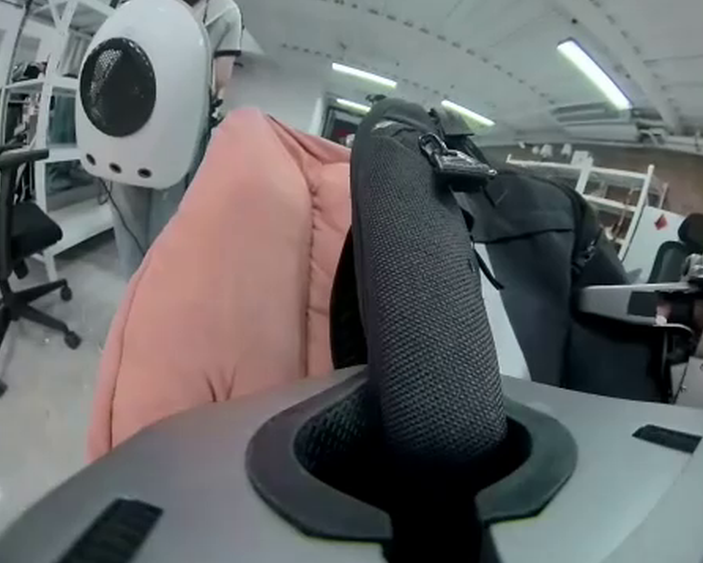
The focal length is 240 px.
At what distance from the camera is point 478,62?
230.5 cm

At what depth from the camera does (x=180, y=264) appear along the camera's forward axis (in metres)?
0.181

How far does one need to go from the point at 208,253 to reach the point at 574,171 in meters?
4.477

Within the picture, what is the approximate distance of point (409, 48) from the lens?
8.635ft

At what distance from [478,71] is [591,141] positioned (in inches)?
93.44

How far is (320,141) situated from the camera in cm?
31.2

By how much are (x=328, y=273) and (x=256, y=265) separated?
0.312 ft

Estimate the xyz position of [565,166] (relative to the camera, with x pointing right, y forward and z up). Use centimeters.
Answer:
(330.2, 251.3, 175.8)

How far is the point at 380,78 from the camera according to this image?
3.396m

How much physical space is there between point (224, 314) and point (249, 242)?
0.225ft

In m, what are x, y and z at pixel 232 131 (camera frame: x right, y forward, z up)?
(-0.140, 0.229, 0.160)

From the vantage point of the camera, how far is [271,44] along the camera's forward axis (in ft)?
11.515

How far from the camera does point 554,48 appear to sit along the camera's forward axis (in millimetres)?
1280

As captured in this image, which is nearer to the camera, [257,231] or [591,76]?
[257,231]

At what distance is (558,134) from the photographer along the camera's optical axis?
300.8cm

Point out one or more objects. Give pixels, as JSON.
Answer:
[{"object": "padded mesh shoulder strap", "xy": [418, 305]}]

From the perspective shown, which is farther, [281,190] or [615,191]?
[615,191]
